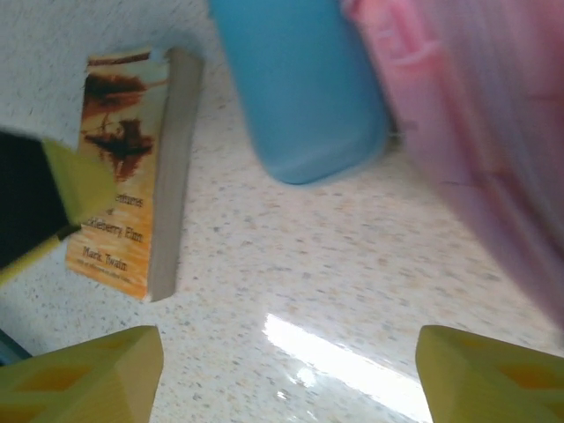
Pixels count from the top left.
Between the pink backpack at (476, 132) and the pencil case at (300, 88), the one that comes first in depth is the pink backpack.
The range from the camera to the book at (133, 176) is 24 centimetres.
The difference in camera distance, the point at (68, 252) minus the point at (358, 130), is 12 centimetres.
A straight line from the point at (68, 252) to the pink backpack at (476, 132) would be 30 centimetres long.
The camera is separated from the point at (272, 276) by 22 centimetres.
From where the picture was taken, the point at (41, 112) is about 33 centimetres away.
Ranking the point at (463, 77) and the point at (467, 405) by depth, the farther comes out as the point at (463, 77).
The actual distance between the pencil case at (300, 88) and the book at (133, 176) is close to 14 centimetres.
